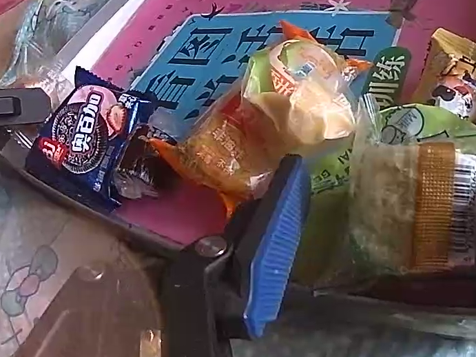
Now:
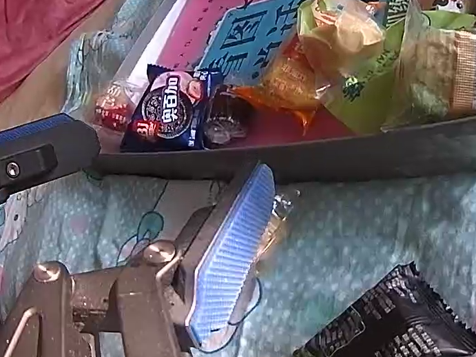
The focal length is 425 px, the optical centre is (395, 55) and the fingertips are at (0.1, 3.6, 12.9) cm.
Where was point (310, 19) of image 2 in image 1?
[264, 75]
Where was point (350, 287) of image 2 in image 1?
out of view
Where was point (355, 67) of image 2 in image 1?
[309, 159]
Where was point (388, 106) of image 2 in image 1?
[335, 241]
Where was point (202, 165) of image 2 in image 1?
[101, 225]
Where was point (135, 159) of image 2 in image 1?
[35, 183]
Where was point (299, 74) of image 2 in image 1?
[235, 147]
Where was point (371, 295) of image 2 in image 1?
out of view
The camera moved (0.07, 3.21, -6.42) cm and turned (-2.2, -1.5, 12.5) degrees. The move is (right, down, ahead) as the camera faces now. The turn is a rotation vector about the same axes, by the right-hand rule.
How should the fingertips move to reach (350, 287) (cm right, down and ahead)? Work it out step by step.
In image 1: out of view, so can't triangulate
Depth by eye ≈ 16.7 cm
Right of the camera ≈ -2.0 cm
Down from the camera ≈ 10.2 cm
From the fingertips = (right, down, depth) − fingertips = (-2.0, 10.2, 16.7) − (0.1, 3.6, 12.9) = (-2.1, 6.6, 3.8) cm
Between the fingers? no
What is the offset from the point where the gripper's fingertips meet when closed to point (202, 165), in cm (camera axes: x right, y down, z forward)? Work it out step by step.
In image 1: (101, 225)
Lens distortion: too large to triangulate
Depth by eye ≈ 20.9 cm
Right of the camera ≈ -10.5 cm
Down from the camera ≈ 6.0 cm
From the fingertips = (right, down, depth) − fingertips = (-10.5, 6.0, 20.9) − (0.1, 3.6, 12.9) = (-10.6, 2.4, 8.0) cm
Between the fingers? no
